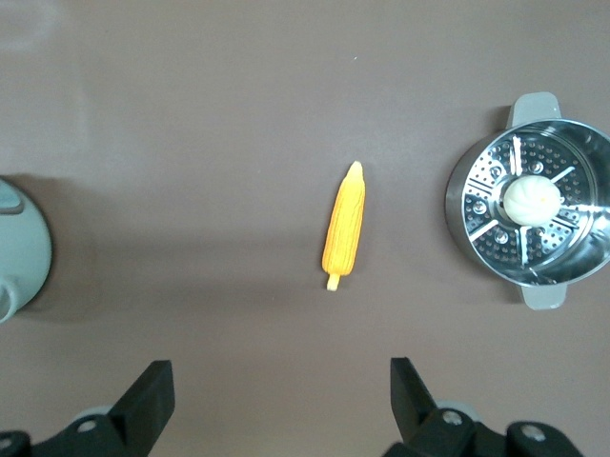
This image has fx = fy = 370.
1. teleop check: sideways distance from claw to the corn? Give it in cm. Format: JSON Positive means right.
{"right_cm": 6.8}
2. How far does the hand have to reach forward to get level with the corn? Give it in cm. Format: JSON
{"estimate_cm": 41.7}
